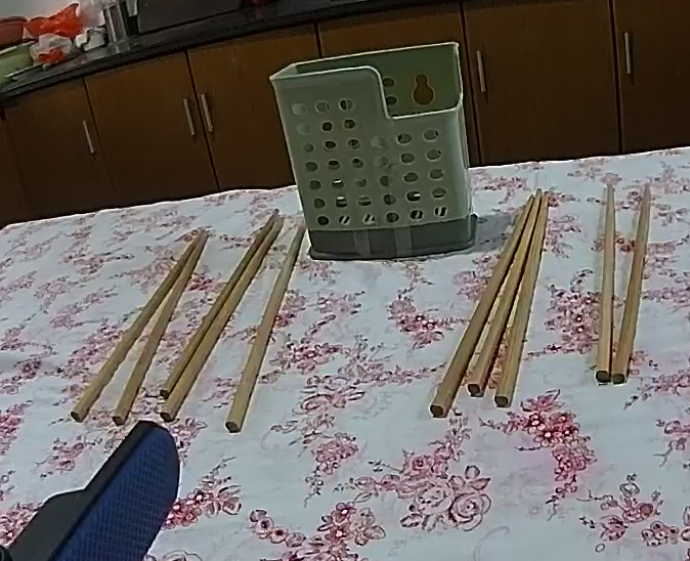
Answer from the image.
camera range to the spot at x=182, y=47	1.648 m
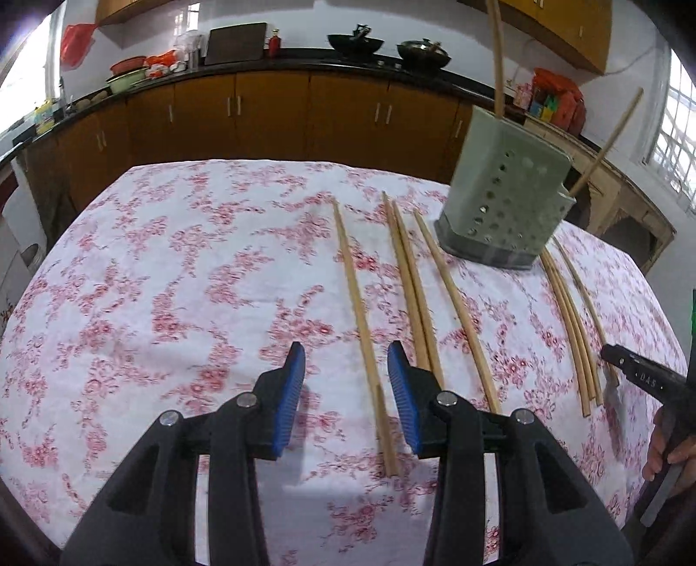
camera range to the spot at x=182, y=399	0.131 m
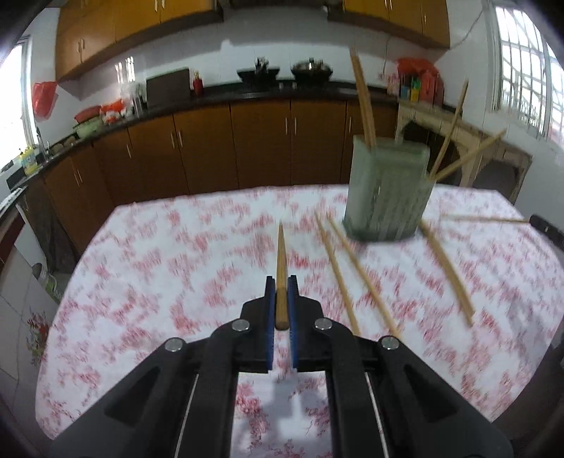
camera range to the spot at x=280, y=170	1.504 m
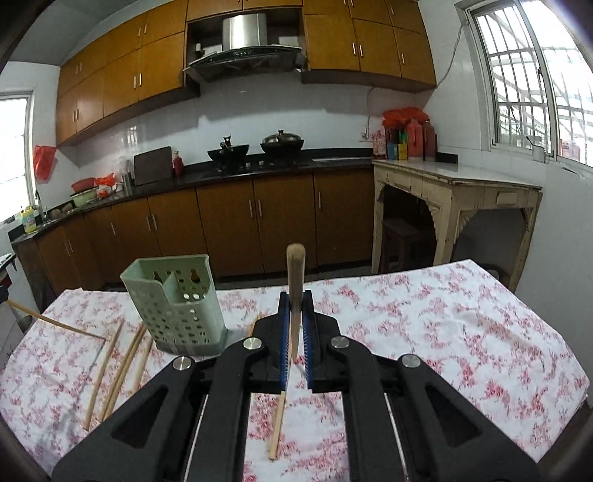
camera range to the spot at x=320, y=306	0.411 m
